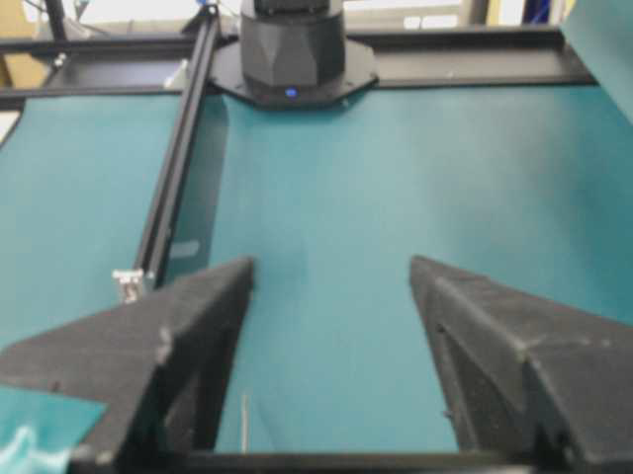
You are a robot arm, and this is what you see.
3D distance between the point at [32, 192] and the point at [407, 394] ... 39.6 cm
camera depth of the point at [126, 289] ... 42.1 cm
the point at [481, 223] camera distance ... 54.6 cm
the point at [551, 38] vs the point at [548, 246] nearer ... The point at [548, 246]
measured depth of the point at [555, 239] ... 52.9 cm
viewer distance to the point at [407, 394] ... 41.0 cm
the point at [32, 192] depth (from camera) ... 59.4 cm
